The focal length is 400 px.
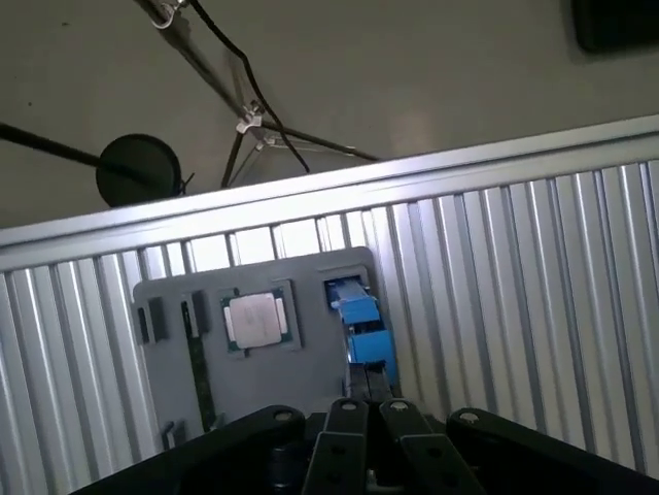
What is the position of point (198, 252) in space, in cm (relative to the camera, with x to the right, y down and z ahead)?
(-11.5, 0.2, 34.8)

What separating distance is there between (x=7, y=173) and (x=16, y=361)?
113.2cm

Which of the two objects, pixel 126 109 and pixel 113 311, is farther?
pixel 126 109

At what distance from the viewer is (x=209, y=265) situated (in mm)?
348

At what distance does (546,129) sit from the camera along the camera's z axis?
1.155 m

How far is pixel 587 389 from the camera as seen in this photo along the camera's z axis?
34.9 centimetres

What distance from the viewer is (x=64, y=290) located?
351mm

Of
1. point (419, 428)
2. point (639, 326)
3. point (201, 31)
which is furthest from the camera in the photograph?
point (201, 31)

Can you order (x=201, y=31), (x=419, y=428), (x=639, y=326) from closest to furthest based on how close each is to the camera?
(x=419, y=428)
(x=639, y=326)
(x=201, y=31)

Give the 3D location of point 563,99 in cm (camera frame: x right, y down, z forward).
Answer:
(66.8, -43.2, 114.9)

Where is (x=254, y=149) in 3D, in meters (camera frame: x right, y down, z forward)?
(-0.206, -0.271, 1.082)

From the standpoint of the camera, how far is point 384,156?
115.9 centimetres

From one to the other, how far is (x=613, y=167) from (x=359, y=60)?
94.2cm

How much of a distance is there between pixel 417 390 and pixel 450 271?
107 mm

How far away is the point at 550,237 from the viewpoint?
34.5cm

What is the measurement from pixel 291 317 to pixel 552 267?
227 mm

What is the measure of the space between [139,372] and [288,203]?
19.9 centimetres

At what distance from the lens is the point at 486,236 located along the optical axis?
1.137 feet

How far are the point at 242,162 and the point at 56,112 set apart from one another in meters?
0.589

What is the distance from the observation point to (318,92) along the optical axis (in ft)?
3.766

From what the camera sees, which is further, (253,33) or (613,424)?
(253,33)

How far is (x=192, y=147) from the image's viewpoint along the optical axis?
3.813ft
